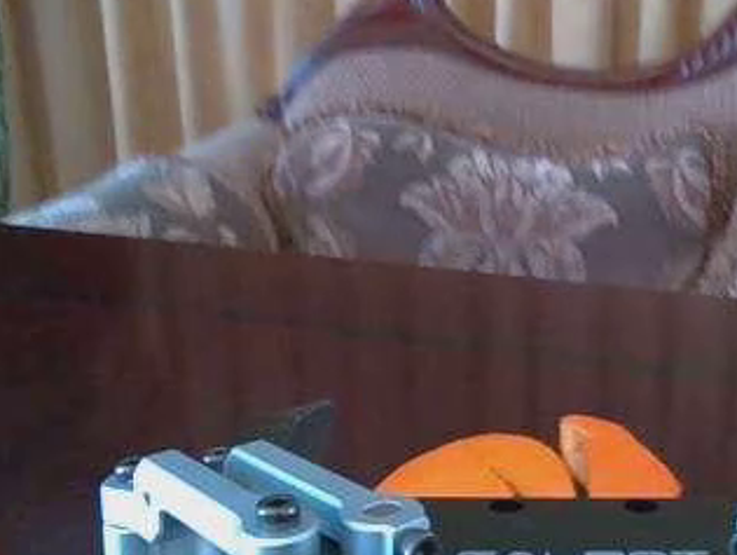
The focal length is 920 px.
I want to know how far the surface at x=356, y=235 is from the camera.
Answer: 1.41 meters
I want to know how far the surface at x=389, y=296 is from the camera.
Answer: 0.41 meters
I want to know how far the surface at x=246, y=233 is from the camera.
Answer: 1.41 meters
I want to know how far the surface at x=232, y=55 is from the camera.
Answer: 2.38 meters
